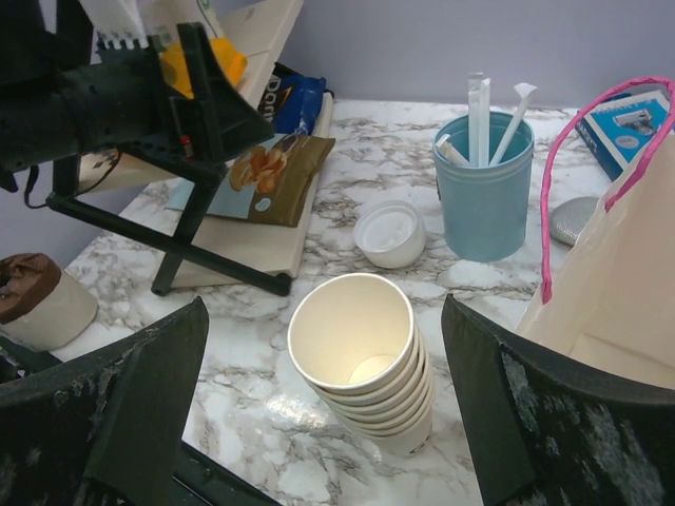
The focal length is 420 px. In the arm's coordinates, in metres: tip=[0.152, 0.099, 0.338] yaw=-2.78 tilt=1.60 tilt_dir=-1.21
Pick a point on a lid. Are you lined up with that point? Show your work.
Lid: at (387, 226)
Going straight down, the gripper lands at: (429, 500)
Gap right in the image ≈ -0.006 m
Gap up in the image ≈ 0.333 m
Image right, in the arm's axes = (cos(yaw), sin(yaw)) = (cos(-2.78), sin(-2.78)) = (-0.935, -0.354)
Image up, in the arm's axes = (-sin(yaw), cos(yaw)) = (0.354, -0.935)
Move = gap right * image right + gap up * image up = -0.006 * (-0.935, -0.354) + 0.333 * (0.354, -0.935) = (0.123, -0.309) m
Goal = tip + move = (0.152, 0.099) + (0.123, -0.309) = (0.275, -0.210) m
Length of the move = sqrt(0.123^2 + (-0.309)^2) = 0.333 m
Lined up (within 0.02 m)? 0.333 >= 0.02, so no
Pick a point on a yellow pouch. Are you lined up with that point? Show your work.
Yellow pouch: at (233, 62)
Going straight down, the gripper lands at: (429, 500)
Gap right in the image ≈ -0.127 m
Gap up in the image ≈ 0.379 m
Image right, in the arm's axes = (cos(yaw), sin(yaw)) = (cos(-2.78), sin(-2.78)) = (-0.935, -0.354)
Image up, in the arm's axes = (-sin(yaw), cos(yaw)) = (0.354, -0.935)
Move = gap right * image right + gap up * image up = -0.127 * (-0.935, -0.354) + 0.379 * (0.354, -0.935) = (0.253, -0.309) m
Goal = tip + move = (0.152, 0.099) + (0.253, -0.309) = (0.405, -0.210) m
Length of the move = sqrt(0.253^2 + (-0.309)^2) = 0.399 m
Lined up (within 0.02 m)? 0.399 >= 0.02, so no
